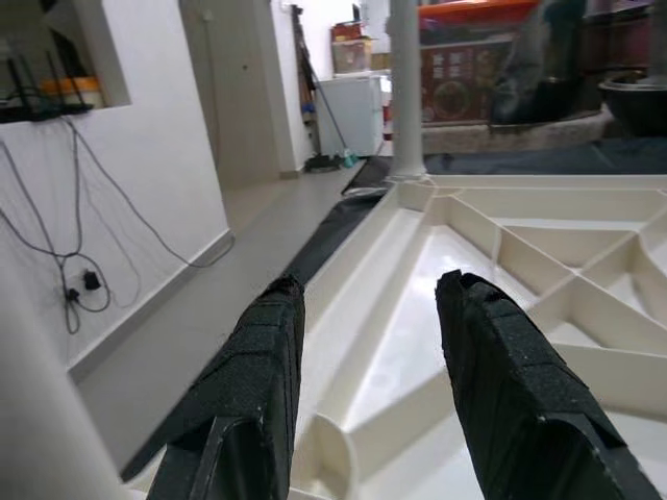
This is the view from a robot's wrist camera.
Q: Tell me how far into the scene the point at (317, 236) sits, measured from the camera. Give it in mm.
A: The camera is 463 millimeters from the point at (317, 236).
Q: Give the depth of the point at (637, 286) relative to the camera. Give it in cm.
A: I'd estimate 26.1 centimeters.
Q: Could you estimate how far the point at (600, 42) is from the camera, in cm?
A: Approximately 92.0 centimeters.
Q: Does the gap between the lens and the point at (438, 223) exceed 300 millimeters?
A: yes
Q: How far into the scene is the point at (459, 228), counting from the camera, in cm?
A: Close to 37.4 centimeters.
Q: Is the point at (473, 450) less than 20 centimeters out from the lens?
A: yes
